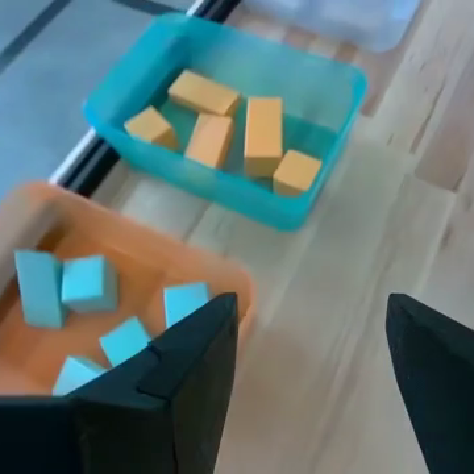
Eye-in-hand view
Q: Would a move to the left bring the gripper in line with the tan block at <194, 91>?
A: Yes.
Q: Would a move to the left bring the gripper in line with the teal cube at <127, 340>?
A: Yes.
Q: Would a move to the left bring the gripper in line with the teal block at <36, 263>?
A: Yes.
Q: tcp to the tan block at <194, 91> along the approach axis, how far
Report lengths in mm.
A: About 305 millimeters.
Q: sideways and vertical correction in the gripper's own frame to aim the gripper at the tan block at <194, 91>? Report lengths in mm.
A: 89 millimeters to the left, 51 millimeters up.
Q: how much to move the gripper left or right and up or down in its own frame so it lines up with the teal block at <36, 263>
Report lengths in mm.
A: 179 millimeters to the left, 59 millimeters down.
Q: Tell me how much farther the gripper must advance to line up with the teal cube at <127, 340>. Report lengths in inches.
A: About 5.9 inches.
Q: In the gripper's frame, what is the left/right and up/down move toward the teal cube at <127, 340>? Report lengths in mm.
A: 115 millimeters to the left, 106 millimeters down.
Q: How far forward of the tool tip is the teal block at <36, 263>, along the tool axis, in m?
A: About 0.171 meters.
